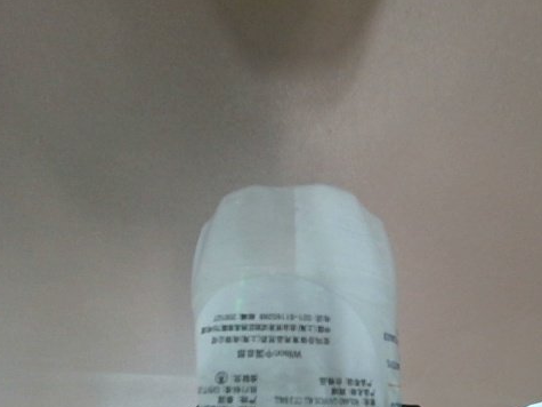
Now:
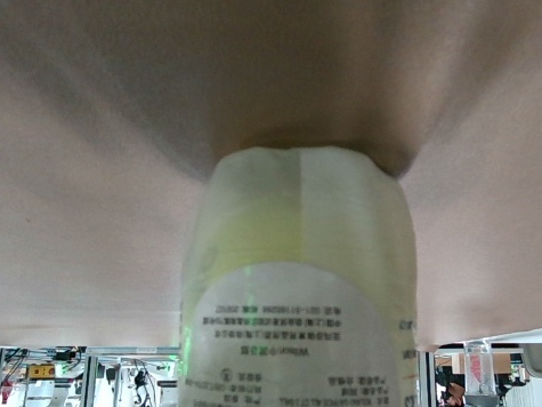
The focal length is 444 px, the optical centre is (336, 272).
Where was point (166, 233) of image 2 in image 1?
[153, 177]
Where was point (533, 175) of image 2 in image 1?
[448, 99]
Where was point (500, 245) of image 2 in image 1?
[432, 220]
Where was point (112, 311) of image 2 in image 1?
[40, 370]
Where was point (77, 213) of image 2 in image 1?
[85, 131]
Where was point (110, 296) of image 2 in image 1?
[51, 327]
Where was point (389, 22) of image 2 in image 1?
out of view
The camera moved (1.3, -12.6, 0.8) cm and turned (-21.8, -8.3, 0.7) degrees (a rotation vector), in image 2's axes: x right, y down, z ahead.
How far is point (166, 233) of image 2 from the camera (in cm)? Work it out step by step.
Same point in image 1: (153, 177)
Lens distortion: small
With the camera's turn undone = (153, 177) rotated by (21.8, 8.3, -0.7) degrees = (199, -13)
Disparity in y = -13 − 233 = -246 px
Pixels from centre = -13 − 272 = -285 px
Depth = (focal length × move down − pixels from centre × move ahead) / disparity = (444 × (-12.6) − (-285) × 0.8) / (-246) = (-5594.4 − (-228)) / (-246) = -5366.4 / (-246) = 21.8 cm
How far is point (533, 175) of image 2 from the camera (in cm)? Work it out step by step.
Same point in image 1: (448, 99)
Lens distortion: small
With the camera's turn undone = (448, 99) rotated by (21.8, 8.3, -0.7) degrees = (560, -166)
Disparity in y = -166 − 175 = -341 px
Pixels from centre = -166 − 272 = -438 px
Depth = (focal length × move down − pixels from centre × move ahead) / disparity = (444 × (-12.6) − (-438) × 0.8) / (-341) = (-5594.4 − (-350.4)) / (-341) = -5244 / (-341) = 15.4 cm
